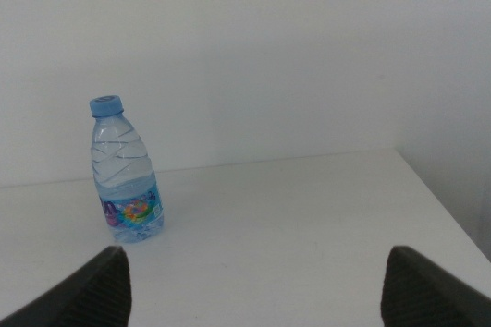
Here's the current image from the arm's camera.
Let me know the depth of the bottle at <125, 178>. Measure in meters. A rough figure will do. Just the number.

0.45

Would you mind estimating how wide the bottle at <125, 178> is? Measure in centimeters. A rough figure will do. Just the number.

6

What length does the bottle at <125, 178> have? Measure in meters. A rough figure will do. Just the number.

0.16

